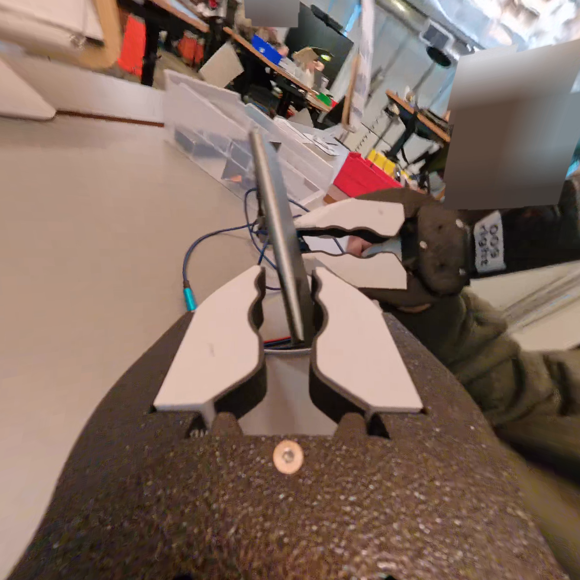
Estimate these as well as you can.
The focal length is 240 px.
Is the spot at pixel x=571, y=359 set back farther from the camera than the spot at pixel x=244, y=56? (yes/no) no
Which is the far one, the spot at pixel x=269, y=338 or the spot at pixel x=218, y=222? I'd go with the spot at pixel x=218, y=222.
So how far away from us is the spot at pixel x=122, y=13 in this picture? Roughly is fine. Roughly 3.09 m from the viewpoint.
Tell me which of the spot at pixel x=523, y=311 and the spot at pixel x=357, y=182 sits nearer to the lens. The spot at pixel x=357, y=182 is the nearer one.
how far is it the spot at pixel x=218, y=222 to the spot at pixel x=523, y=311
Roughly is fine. 4.20 m or so.
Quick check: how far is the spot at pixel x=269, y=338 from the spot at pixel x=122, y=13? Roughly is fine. ~5.01 m
